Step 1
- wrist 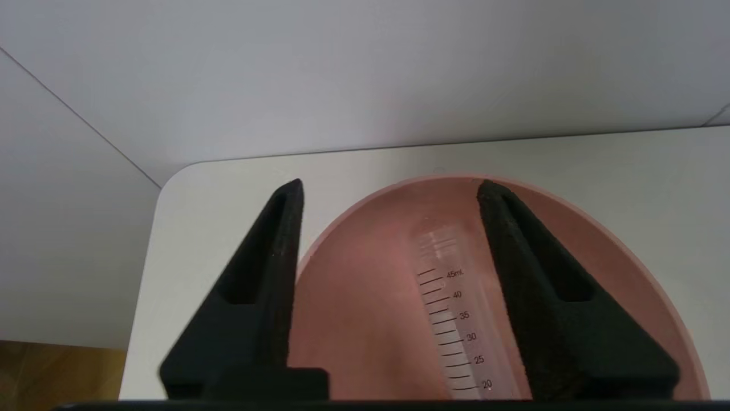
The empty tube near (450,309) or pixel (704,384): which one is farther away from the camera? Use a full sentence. Out of the empty tube near (450,309) and pixel (704,384), the one further from the camera is the empty tube near (450,309).
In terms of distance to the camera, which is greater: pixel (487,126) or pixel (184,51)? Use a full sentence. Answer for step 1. From the camera's viewpoint, the farther of pixel (487,126) and pixel (184,51) is pixel (487,126).
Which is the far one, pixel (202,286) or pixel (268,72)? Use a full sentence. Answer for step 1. Out of pixel (202,286) and pixel (268,72), the one further from the camera is pixel (202,286).
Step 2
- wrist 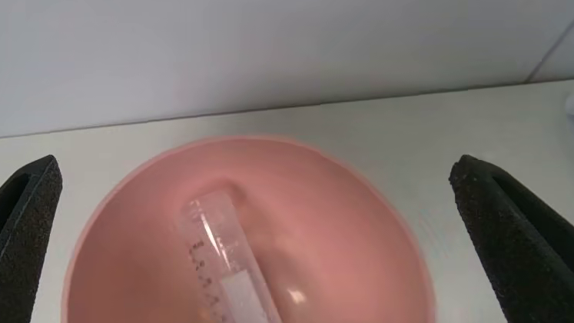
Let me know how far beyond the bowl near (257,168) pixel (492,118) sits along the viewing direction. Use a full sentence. Pixel (492,118) is farther from the camera than the bowl near (257,168) by 10 cm.
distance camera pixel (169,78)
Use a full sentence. Measured from the camera, pixel (169,78) is 29 cm away.
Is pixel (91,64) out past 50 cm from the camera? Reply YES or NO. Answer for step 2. NO.
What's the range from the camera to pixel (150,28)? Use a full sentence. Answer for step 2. Relative to the camera, pixel (150,28) sits at a depth of 25 cm.
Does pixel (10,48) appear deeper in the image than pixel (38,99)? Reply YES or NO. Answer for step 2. NO.
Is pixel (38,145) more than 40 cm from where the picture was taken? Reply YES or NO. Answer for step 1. NO.
